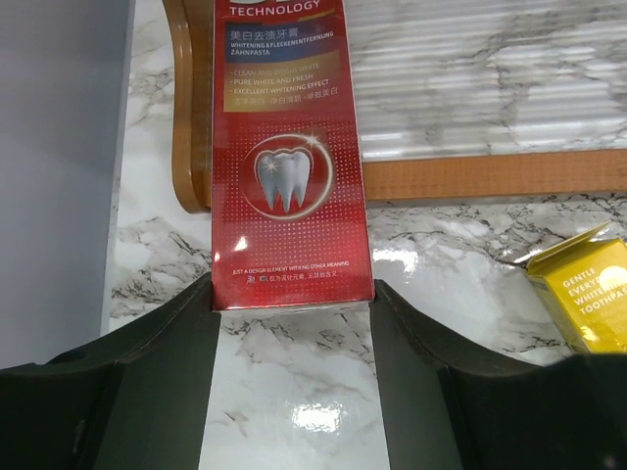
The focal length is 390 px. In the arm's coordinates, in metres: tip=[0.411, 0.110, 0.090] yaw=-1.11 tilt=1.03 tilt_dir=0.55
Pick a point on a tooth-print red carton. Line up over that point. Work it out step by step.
Tooth-print red carton: pixel (290, 237)
Where the gripper would land: (299, 287)
Gap right in the image ≈ 0.000 m
Gap up in the image ≈ 0.018 m
Image right, in the arm's axes = (cos(yaw), sin(yaw)) = (cos(-1.11), sin(-1.11)) = (0.445, -0.896)
Image up, in the arm's axes = (-sin(yaw), cos(yaw)) = (0.896, 0.445)
Move = gap right × image right + gap up × image up = 0.000 × (0.445, -0.896) + 0.018 × (0.896, 0.445) = (0.016, 0.008) m
Target = tip + move = (0.411, 0.110) + (0.016, 0.008) = (0.427, 0.118) m
Distance to move = √(0.016² + 0.008²) = 0.018 m
Already lined up (within 0.02 m)? 0.018 < 0.02, so yes
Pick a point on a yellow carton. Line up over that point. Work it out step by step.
Yellow carton: pixel (578, 276)
Where the gripper would land: (299, 287)
Gap right in the image ≈ 0.118 m
Gap up in the image ≈ 0.004 m
Image right, in the arm's axes = (cos(yaw), sin(yaw)) = (cos(-1.11), sin(-1.11)) = (0.445, -0.896)
Image up, in the arm's axes = (-sin(yaw), cos(yaw)) = (0.896, 0.445)
Move = gap right × image right + gap up × image up = 0.118 × (0.445, -0.896) + 0.004 × (0.896, 0.445) = (0.056, -0.104) m
Target = tip + move = (0.411, 0.110) + (0.056, -0.104) = (0.467, 0.006) m
Distance to move = √(0.056² + (-0.104)²) = 0.118 m
Already lined up (within 0.02 m)? 0.118 ≥ 0.02, so no
